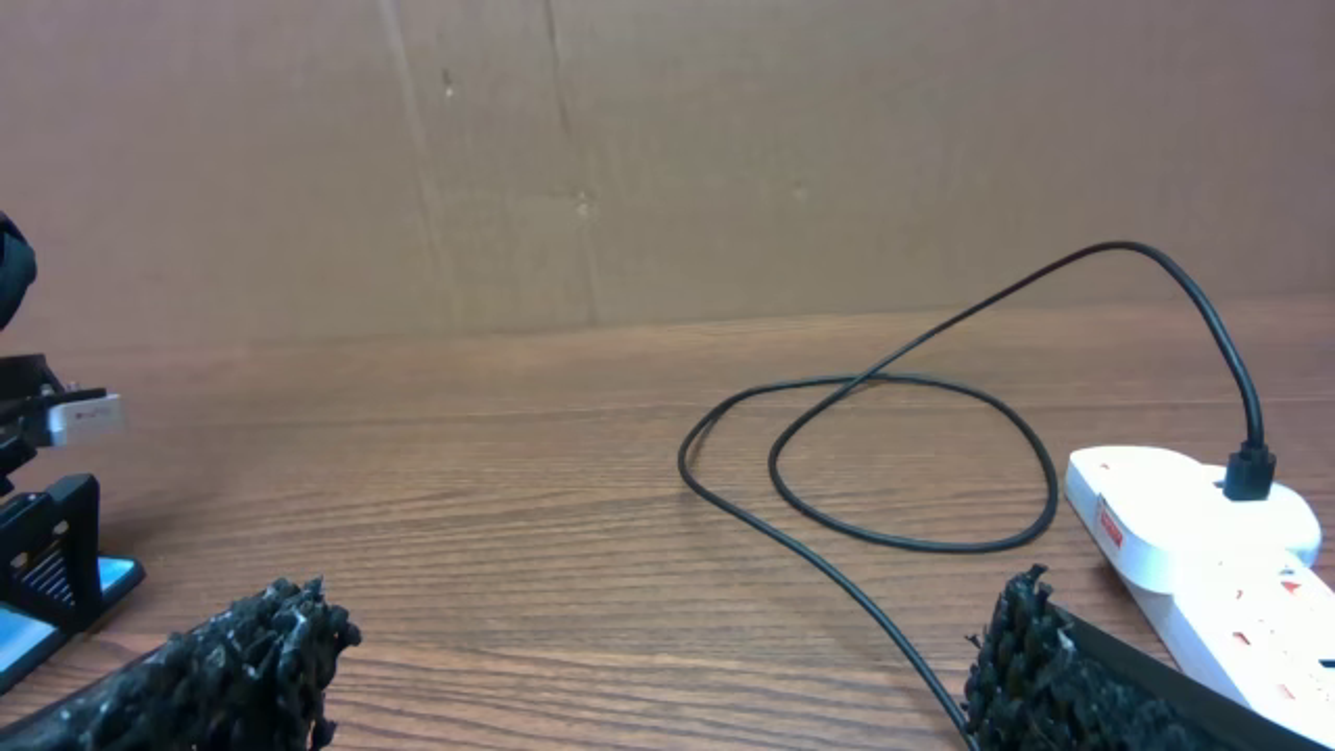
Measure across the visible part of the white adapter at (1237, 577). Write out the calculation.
True span ≈ 7.3 cm
Edges: (1157, 632), (1318, 523)
Span in pixels = √((1318 - 1157)² + (632 - 523)²) = 194 px
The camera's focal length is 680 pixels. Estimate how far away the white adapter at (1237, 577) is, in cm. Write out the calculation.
Depth = focal length × true span / span in pixels = 680 × 7.3 / 194 = 25.6 cm
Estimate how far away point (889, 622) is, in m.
0.287
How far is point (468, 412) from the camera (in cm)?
52.5
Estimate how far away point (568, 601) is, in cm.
33.9
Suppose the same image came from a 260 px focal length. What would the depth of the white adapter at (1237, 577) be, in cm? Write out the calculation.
Depth = focal length × true span / span in pixels = 260 × 7.3 / 194 = 9.8 cm
